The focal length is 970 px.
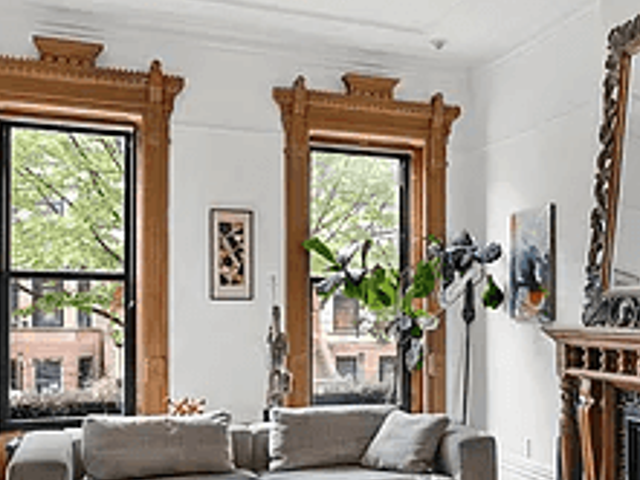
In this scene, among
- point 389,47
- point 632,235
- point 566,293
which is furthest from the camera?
point 389,47

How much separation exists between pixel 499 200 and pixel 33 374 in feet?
10.9

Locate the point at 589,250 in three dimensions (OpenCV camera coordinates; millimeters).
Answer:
(1483, 54, 5195)

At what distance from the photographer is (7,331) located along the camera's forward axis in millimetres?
6520

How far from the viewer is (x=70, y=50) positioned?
6538mm

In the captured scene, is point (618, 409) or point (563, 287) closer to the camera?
point (618, 409)

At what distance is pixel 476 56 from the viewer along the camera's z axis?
712cm

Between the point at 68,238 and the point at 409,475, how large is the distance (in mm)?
2991

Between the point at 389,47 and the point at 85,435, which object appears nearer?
the point at 85,435

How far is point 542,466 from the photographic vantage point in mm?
5977

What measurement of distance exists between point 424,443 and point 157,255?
2.42m

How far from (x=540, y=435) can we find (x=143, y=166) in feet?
10.3

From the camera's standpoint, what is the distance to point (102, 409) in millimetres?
6634

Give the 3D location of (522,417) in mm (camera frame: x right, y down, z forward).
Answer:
(1357, 1191, 6299)

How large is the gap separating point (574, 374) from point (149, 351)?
116 inches

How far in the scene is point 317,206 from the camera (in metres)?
7.09

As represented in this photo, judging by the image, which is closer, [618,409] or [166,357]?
[618,409]

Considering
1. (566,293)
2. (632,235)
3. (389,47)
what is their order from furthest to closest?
(389,47)
(566,293)
(632,235)

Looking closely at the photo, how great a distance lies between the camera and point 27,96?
6471mm

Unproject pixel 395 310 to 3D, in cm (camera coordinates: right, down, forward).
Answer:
(56, 52, 707)

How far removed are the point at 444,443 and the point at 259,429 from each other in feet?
3.39

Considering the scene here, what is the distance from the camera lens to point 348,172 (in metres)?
7.21

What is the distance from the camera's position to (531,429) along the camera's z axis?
6167 millimetres
